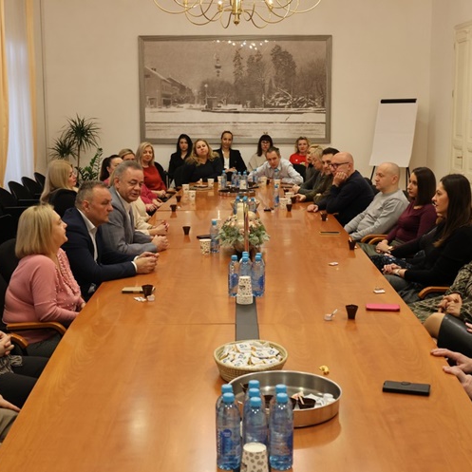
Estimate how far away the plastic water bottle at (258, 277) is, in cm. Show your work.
Edge pixels: (258, 252), (258, 297)
Actual size ≈ 23.6 cm
Size in pixels = 297 - 252 = 45 px
Focal length ≈ 770 px
Distance from the camera = focal length × actual size / size in pixels = 770 × 23.6 / 45 = 403.8 cm
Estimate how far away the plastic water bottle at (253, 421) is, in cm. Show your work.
Edge pixels: (255, 396), (255, 442)
Actual size ≈ 12.6 cm
Size in pixels = 442 - 396 = 46 px
Distance from the camera = focal length × actual size / size in pixels = 770 × 12.6 / 46 = 210.9 cm
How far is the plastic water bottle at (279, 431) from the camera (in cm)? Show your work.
Edge pixels: (282, 391), (280, 470)
Actual size ≈ 21.8 cm
Size in pixels = √((282 - 280)² + (470 - 391)²) = 79 px
Distance from the camera = focal length × actual size / size in pixels = 770 × 21.8 / 79 = 212.5 cm
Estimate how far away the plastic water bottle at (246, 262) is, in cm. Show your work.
Edge pixels: (245, 251), (244, 276)
Actual size ≈ 12.9 cm
Size in pixels = √((245 - 244)² + (276 - 251)²) = 25 px
Distance from the camera = focal length × actual size / size in pixels = 770 × 12.9 / 25 = 397.3 cm
